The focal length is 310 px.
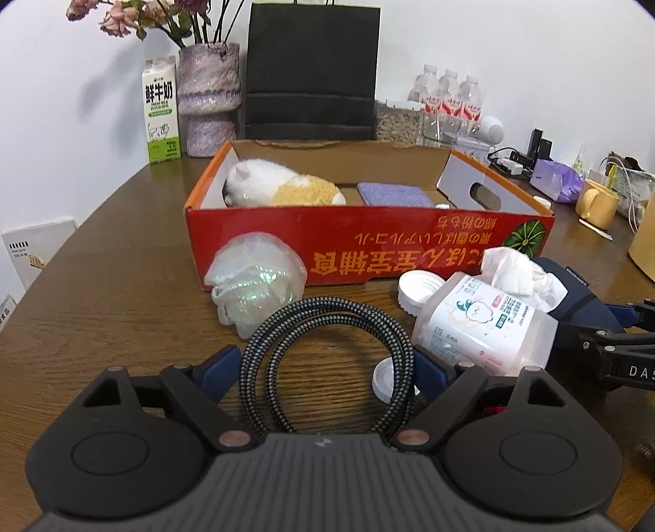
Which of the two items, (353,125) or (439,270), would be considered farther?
(353,125)

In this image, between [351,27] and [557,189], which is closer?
[351,27]

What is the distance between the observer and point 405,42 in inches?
21.90

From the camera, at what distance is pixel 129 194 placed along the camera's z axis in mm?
411

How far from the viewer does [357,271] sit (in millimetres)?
238

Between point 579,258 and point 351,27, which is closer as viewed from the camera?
point 579,258

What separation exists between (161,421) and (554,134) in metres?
1.13

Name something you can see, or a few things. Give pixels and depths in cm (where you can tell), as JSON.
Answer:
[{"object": "plush toy", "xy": [283, 188], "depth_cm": 26.2}, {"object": "white lid", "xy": [417, 290], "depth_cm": 22.1}, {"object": "red cardboard box", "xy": [368, 249], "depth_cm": 22.5}, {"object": "milk carton", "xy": [160, 110], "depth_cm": 50.2}, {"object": "coiled black-and-white braided cable", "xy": [327, 348]}]

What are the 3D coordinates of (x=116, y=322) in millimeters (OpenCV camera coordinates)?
(-164, 38, 198)

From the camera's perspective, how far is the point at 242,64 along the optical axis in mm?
530

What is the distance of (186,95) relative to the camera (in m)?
0.48

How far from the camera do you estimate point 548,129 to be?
69.8 centimetres

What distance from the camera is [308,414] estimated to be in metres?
0.16

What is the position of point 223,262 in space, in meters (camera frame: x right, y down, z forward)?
(-0.063, -0.007, 0.183)

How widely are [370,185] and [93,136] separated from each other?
0.72 m

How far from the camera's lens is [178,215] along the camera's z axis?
0.34 m

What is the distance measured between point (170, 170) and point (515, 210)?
0.57m

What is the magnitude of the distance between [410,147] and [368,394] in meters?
0.36
